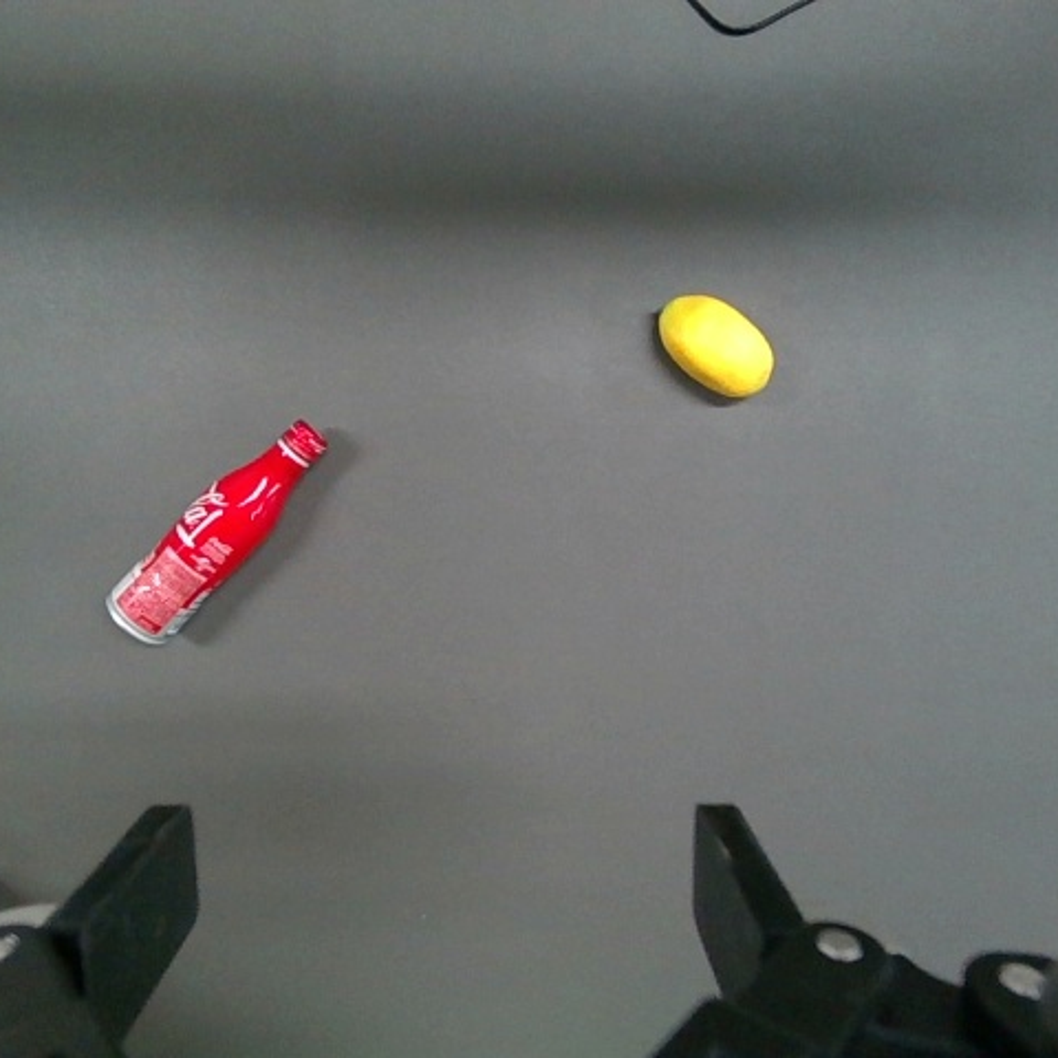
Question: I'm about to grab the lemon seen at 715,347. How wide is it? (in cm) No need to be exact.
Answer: 5 centimetres

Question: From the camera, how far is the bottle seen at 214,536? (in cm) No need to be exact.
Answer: 55 centimetres

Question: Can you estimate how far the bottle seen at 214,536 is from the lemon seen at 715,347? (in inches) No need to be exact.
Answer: 13 inches

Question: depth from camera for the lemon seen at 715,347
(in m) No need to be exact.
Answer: 0.54 metres

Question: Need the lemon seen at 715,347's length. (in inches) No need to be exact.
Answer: 3 inches

